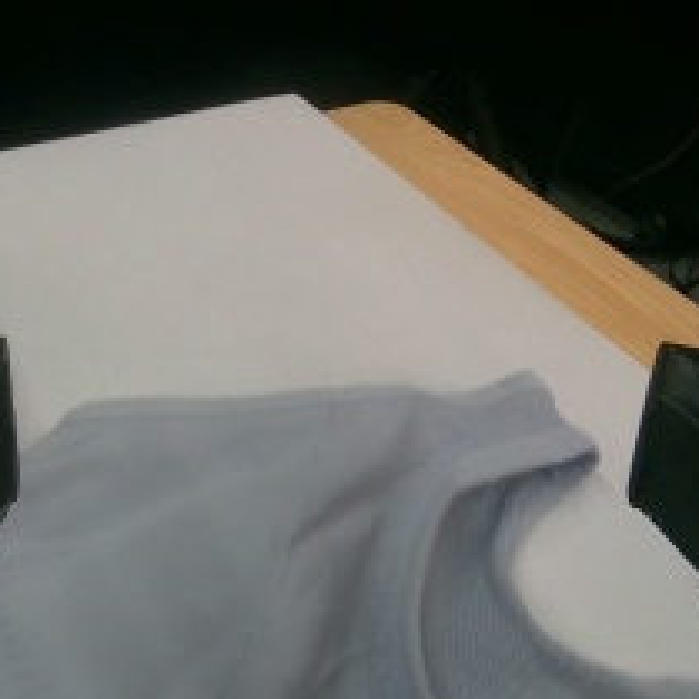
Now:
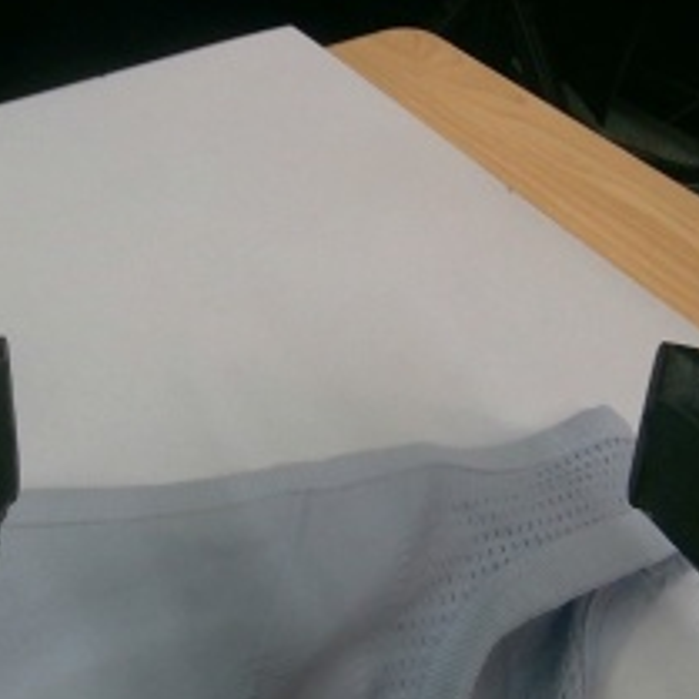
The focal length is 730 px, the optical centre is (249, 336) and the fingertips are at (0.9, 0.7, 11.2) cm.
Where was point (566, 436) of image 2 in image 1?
[502, 388]
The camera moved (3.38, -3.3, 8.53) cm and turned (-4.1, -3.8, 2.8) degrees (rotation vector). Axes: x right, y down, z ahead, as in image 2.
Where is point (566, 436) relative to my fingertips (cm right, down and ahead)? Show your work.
Same point in image 1: (502, 388)
Lens distortion: small
Corrected for the turn = (502, 388) rotated by (4.1, 3.8, -2.8) degrees = (558, 322)
Shift in y = 322 - 436 = -114 px
Pixels from centre = 322 - 336 = -14 px
Depth = (focal length × move down - pixels from centre × move ahead) / shift = (730 × (-3.3) - (-14) × 8.53) / (-114) = (-2409 - (-119.42)) / (-114) = -2289.58 / (-114) = 20.1 cm
Right of the camera = (x - centre x) × depth / focal length = (566 - 249) × 20.1 / 730 = 8.7 cm
Down from the camera = (y - centre y) × depth / focal length = (436 - 336) × 20.1 / 730 = 2.8 cm
From the fingertips = (right, down, depth) - fingertips = (8.7, 2.8, 20.1) - (0.9, 0.7, 11.2) = (7.8, 2.1, 8.9) cm
Between the fingers? no
